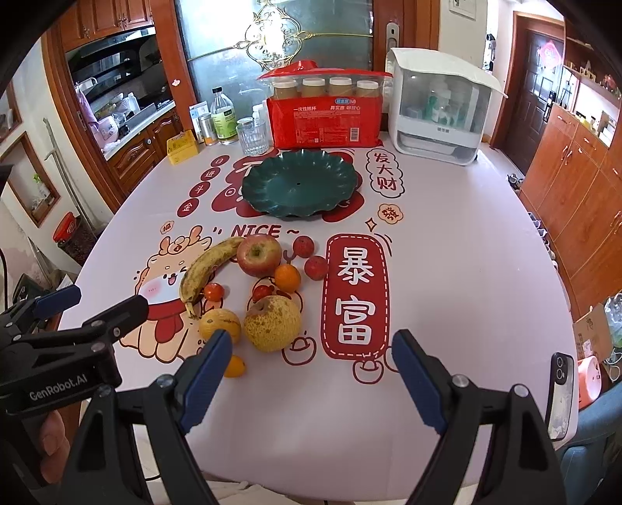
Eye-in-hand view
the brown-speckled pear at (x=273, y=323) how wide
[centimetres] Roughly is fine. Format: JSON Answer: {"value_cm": 7}
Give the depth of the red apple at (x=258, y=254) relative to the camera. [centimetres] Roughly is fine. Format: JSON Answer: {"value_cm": 32}
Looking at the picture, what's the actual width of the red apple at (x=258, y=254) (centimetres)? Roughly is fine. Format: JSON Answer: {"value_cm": 6}
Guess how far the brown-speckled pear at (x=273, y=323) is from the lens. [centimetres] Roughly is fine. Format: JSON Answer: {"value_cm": 25}
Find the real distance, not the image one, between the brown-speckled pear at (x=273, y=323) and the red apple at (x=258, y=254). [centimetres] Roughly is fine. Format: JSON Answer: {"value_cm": 11}
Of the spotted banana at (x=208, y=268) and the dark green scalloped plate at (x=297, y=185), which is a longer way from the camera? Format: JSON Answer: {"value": "dark green scalloped plate"}
